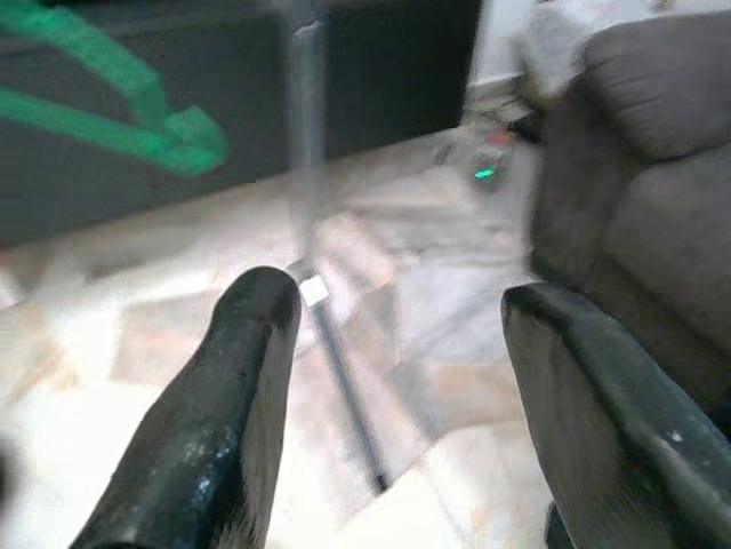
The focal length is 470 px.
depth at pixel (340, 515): 74 cm.
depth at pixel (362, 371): 92 cm.
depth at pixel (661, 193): 79 cm.
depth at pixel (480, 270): 110 cm.
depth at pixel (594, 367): 7 cm.
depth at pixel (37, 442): 82 cm.
